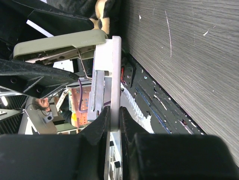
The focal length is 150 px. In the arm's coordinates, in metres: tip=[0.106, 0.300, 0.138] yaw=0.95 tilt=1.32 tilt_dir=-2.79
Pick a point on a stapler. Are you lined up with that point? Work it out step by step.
Stapler: at (63, 41)
Going straight down, the gripper lands at: (115, 109)
Error right in the picture ≈ -0.041 m
Error up in the picture ≈ 0.066 m
Picture right, in the arm's axes = (cos(yaw), sin(yaw)) = (cos(0.95), sin(0.95)) = (0.582, 0.813)
Picture up, in the arm's axes = (-sin(yaw), cos(yaw)) = (-0.813, 0.582)
Move = error right · picture right + error up · picture up = -0.041 · (0.582, 0.813) + 0.066 · (-0.813, 0.582) = (-0.078, 0.005) m
New position = tip + move = (0.106, 0.300) + (-0.078, 0.005) = (0.028, 0.305) m
Distance to move = √((-0.078)² + 0.005²) = 0.078 m
Lined up (within 0.02 m)? 0.078 ≥ 0.02, so no
